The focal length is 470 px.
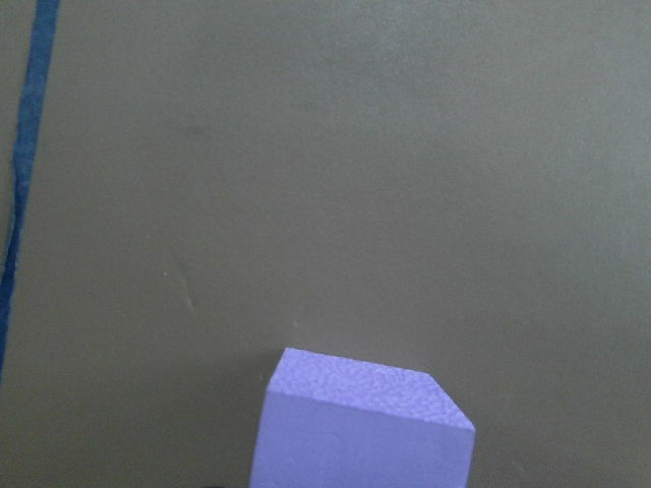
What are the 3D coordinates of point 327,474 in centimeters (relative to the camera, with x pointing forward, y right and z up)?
(13.0, 0.0, -6.4)

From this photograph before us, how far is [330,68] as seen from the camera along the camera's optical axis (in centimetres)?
19.5

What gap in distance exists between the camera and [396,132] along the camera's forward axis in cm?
19.4

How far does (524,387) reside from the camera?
0.19 m

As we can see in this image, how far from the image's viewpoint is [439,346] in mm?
192

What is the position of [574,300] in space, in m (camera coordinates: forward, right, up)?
(0.192, 0.101, -0.024)

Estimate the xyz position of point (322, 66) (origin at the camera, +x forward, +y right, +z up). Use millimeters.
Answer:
(195, -2, 73)

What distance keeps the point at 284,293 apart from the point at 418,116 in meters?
0.09

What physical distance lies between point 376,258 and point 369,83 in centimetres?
7.2

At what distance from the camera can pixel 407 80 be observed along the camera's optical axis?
0.20 metres

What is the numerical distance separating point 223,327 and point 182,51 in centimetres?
11.6

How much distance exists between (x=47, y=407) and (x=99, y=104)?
0.13 meters

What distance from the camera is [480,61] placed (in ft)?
0.64

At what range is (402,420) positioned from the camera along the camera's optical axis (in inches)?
5.19

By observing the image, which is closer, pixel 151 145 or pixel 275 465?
pixel 275 465

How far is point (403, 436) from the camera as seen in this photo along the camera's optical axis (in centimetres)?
13.1

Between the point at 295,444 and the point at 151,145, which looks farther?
the point at 151,145

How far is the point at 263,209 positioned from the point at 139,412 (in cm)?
9.7

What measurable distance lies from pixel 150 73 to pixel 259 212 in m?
0.07

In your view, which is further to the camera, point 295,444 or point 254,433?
point 254,433

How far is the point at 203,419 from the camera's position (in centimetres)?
19.1
